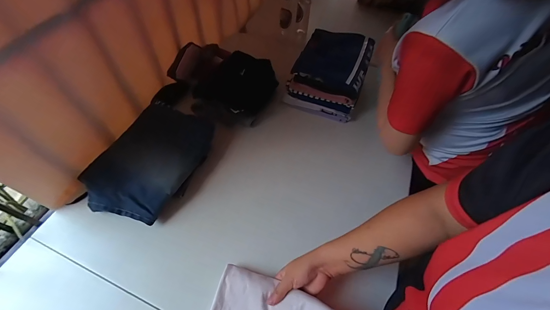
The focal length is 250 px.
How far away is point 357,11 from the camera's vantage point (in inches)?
49.27

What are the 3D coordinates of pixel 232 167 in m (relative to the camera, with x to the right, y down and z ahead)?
(-0.120, 0.036, 0.704)

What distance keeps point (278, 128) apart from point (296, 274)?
428mm

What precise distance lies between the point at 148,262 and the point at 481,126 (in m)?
0.724

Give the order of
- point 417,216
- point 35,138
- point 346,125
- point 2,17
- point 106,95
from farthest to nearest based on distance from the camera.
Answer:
point 346,125
point 106,95
point 35,138
point 2,17
point 417,216

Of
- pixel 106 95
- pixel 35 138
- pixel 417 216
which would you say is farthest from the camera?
pixel 106 95

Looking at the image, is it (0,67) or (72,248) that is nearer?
(0,67)

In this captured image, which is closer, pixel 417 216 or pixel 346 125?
pixel 417 216

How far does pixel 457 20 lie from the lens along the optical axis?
335 mm

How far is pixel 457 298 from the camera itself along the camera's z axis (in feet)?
0.736

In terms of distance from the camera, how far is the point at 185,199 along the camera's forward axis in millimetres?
624

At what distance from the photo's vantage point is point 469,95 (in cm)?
40.4

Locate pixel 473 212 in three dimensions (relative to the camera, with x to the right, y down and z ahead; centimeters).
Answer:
(22.0, 6.4, 27.9)

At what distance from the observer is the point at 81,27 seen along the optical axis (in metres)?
0.509

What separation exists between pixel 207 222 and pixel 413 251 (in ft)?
1.521

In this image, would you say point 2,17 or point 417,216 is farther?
point 2,17

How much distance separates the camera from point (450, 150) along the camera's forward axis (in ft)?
1.767

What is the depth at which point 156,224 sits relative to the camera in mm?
566

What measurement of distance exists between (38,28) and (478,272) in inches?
28.19

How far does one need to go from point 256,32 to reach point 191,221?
78.4cm

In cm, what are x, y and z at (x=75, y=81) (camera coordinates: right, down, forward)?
(-42.2, -15.6, 53.3)

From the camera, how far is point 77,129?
22.32 inches

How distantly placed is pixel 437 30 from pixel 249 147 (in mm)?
508
